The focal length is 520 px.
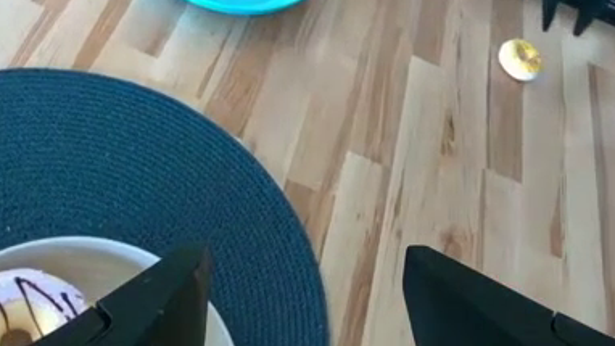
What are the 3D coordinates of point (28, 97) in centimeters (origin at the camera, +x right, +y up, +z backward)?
(-21.0, 5.7, -37.8)

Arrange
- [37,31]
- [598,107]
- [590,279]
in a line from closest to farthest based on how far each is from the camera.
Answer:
[37,31], [590,279], [598,107]

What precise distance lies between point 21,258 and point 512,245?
1.318ft

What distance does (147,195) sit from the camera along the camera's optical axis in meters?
0.377

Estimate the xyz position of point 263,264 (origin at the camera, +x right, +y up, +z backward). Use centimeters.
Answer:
(-3.3, -6.8, -38.5)

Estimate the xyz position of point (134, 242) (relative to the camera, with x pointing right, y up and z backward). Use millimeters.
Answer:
(-122, -49, -358)

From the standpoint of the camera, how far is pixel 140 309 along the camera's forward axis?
73mm

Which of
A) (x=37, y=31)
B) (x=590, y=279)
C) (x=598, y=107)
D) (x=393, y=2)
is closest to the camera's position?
(x=37, y=31)

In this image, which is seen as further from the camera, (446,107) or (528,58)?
(528,58)

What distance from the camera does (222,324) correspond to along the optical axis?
32.3 cm

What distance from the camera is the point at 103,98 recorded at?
0.400 m

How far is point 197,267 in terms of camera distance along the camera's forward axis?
0.299ft

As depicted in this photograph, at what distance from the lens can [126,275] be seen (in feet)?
1.079

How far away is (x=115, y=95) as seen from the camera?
40.5 cm

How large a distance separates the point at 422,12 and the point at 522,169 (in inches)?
8.11

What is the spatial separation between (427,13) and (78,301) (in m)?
0.476

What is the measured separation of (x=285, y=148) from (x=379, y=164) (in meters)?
0.088

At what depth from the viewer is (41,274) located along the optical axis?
29.5 centimetres

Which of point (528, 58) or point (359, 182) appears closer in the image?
point (359, 182)

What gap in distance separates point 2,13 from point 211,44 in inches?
6.80

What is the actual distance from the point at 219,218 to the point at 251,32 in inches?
7.69

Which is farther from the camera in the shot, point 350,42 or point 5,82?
point 350,42

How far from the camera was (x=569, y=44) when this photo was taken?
2.190 feet
